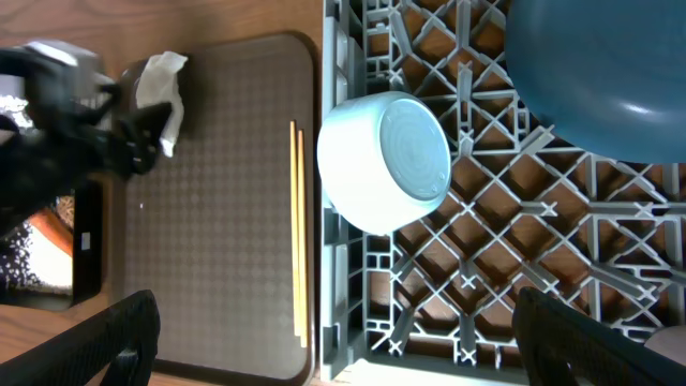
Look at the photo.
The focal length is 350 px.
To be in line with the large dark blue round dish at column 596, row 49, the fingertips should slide 16.6 cm right.
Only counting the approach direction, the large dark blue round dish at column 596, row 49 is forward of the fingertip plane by 17.2 cm.
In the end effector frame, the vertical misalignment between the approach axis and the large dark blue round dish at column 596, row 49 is 6.2 cm up.
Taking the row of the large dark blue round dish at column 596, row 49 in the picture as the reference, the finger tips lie below it.
